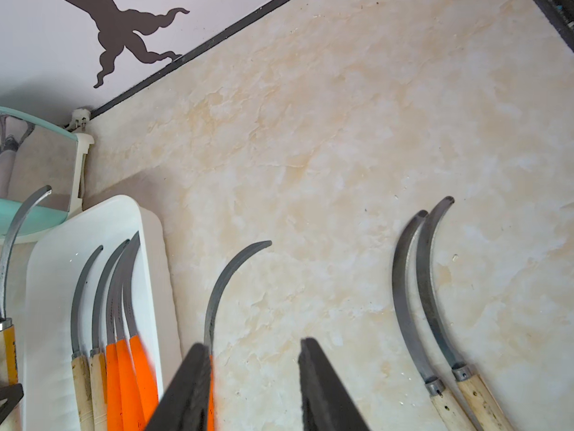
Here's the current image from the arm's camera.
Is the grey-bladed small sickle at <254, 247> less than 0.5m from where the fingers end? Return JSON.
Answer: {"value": true}
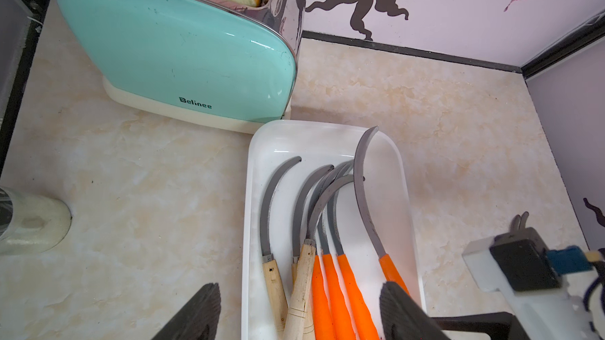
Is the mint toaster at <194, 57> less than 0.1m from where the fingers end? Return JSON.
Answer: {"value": false}
